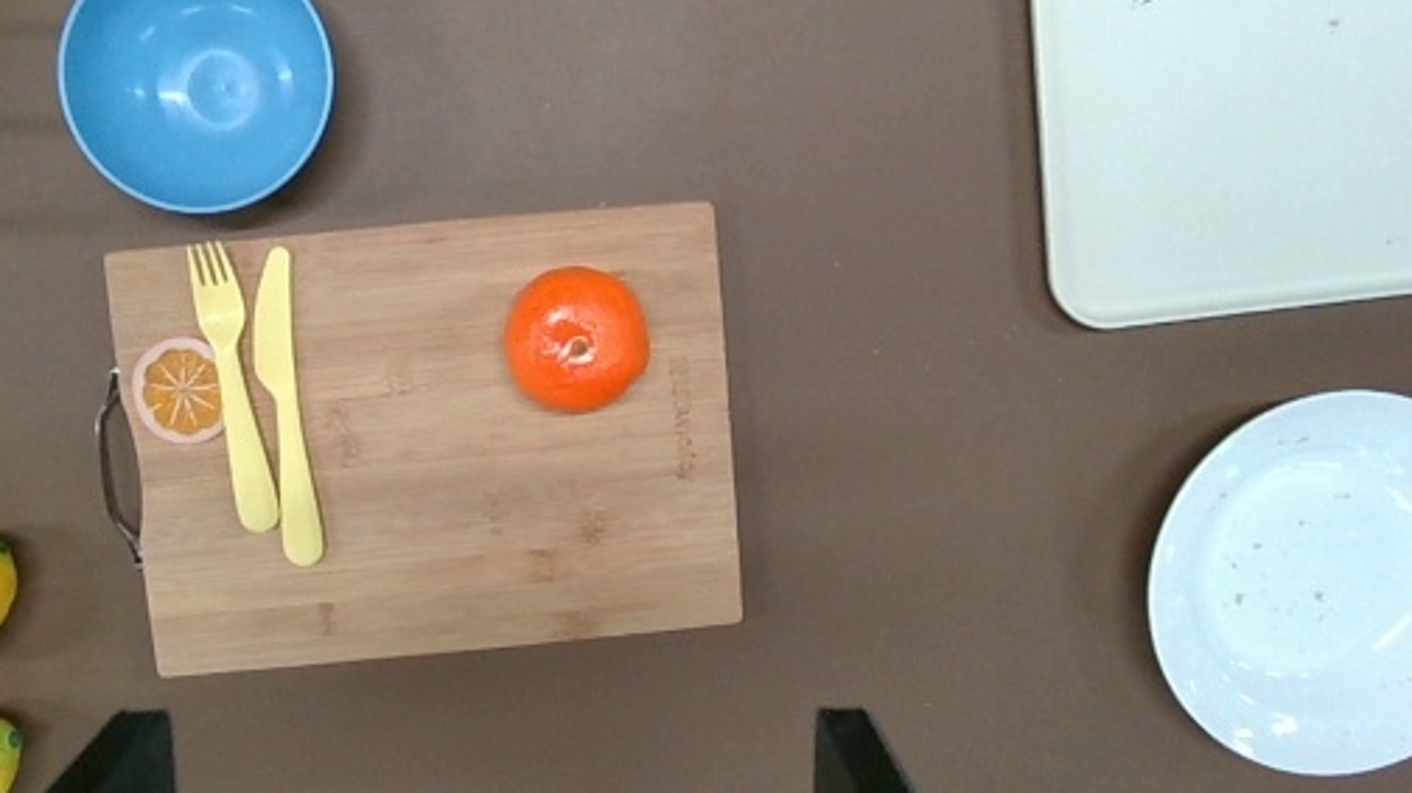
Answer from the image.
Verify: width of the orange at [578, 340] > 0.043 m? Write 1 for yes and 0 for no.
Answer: 1
